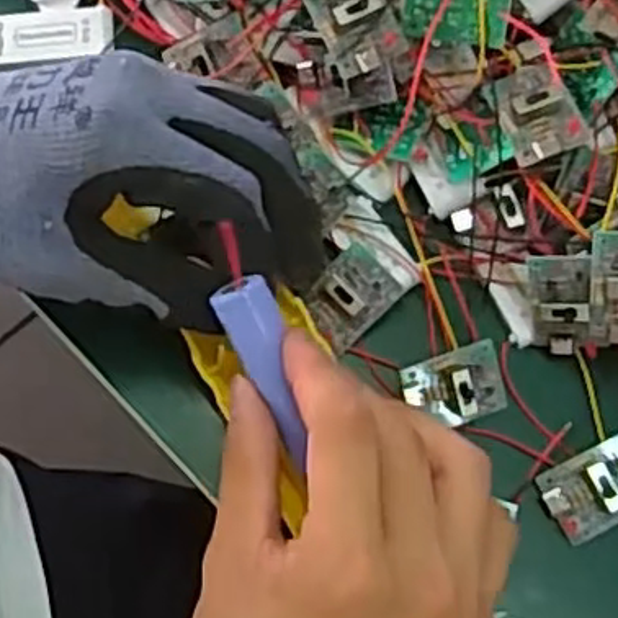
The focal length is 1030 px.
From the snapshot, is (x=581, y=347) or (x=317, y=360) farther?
(x=581, y=347)

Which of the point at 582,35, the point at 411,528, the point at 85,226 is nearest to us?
the point at 411,528

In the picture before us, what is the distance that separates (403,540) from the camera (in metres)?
0.279

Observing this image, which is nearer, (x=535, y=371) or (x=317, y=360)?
(x=317, y=360)

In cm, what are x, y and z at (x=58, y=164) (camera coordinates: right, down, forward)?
(-7.4, -4.2, 30.3)

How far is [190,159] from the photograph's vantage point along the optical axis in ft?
1.002

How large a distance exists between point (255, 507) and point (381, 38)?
164 mm

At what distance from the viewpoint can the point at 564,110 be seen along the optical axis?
1.143 feet

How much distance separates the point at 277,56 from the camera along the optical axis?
1.278 feet

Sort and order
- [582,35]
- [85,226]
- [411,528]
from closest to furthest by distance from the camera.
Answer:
[411,528], [85,226], [582,35]

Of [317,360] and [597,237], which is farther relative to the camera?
[597,237]

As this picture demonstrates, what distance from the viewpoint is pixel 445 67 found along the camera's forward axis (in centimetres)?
37.6

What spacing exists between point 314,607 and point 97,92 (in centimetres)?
16.0

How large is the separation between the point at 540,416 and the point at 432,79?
0.414 feet

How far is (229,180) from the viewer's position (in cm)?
30.9

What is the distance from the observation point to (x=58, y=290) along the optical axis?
326mm

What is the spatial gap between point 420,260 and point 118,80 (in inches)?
4.95

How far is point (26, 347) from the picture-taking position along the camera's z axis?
1.133 meters

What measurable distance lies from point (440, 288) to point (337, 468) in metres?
0.114

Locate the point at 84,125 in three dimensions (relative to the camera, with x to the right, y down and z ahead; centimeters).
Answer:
(-6.5, -5.3, 29.9)

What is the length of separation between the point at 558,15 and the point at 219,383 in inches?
6.88

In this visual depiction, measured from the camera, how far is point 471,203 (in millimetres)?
373

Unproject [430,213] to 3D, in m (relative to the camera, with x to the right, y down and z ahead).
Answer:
(0.044, -0.034, 0.374)
